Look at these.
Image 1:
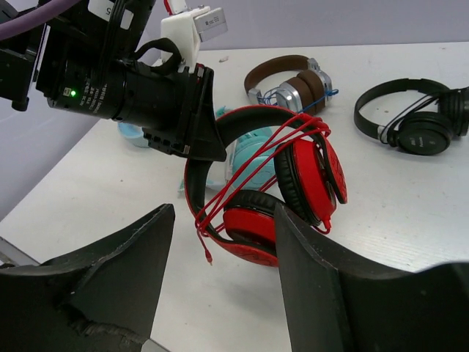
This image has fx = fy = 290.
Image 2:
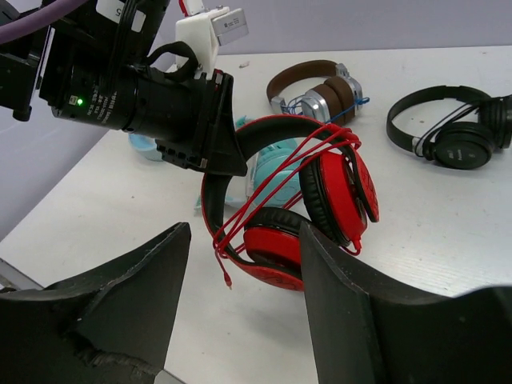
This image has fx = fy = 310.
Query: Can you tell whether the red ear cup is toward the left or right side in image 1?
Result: right
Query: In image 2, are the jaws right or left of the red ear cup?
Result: left
